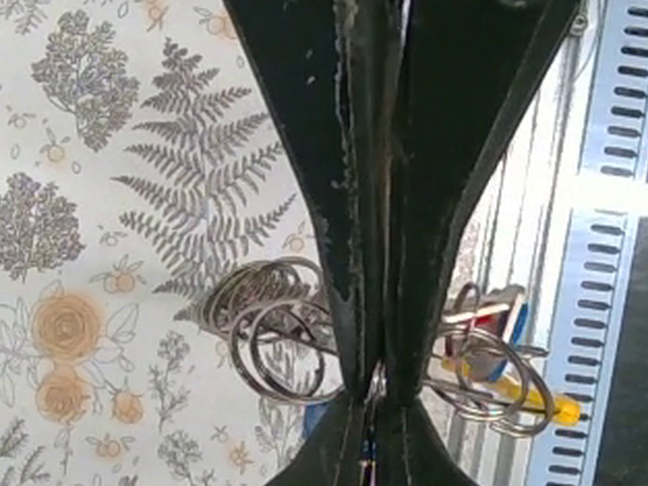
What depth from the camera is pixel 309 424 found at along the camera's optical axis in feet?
1.501

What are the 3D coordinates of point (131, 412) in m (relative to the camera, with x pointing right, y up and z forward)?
(-0.111, -0.098, 0.468)

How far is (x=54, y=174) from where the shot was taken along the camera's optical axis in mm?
467

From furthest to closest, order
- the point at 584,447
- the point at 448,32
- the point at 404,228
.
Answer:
the point at 584,447, the point at 404,228, the point at 448,32

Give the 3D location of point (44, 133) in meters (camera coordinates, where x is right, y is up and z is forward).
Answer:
(-0.155, 0.060, 0.467)

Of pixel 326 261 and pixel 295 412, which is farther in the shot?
pixel 295 412

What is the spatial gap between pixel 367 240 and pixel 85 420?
39.7cm

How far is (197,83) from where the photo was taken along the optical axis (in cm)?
46.2

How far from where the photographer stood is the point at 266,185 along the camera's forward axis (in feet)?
1.512

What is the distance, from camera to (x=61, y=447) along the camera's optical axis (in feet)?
1.544

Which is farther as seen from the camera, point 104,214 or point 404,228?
point 104,214

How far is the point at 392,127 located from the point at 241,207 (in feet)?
1.186

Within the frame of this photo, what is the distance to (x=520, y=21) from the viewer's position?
0.088m

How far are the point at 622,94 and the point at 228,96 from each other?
22.1 centimetres

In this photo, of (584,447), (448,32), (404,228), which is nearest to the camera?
(448,32)

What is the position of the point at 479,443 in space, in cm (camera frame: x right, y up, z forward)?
(9.0, -11.7, 45.7)

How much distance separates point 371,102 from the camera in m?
0.101

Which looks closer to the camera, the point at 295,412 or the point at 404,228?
the point at 404,228

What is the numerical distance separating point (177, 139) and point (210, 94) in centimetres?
3.1

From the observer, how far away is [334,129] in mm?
104

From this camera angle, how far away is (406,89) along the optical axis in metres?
0.098

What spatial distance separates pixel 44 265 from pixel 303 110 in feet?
1.308

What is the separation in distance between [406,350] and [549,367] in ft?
1.160
